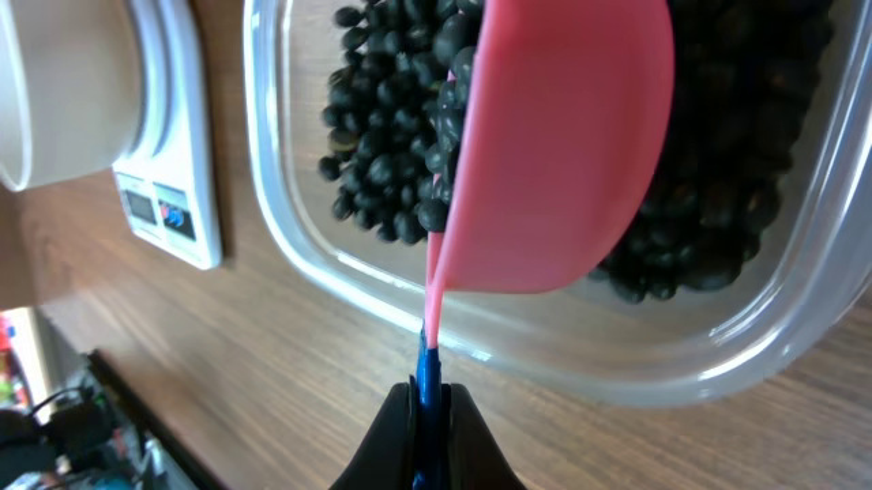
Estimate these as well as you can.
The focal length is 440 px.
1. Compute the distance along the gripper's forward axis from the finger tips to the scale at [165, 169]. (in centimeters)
25 centimeters
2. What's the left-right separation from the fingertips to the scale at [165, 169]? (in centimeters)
left by 20 centimeters
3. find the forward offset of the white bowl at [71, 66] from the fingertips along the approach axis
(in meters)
0.18 meters
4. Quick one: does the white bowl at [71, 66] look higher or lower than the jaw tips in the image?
higher
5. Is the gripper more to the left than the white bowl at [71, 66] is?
no
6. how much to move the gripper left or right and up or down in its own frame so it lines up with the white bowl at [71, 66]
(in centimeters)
left by 20 centimeters, up by 6 centimeters
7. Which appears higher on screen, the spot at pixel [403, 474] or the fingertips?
the fingertips
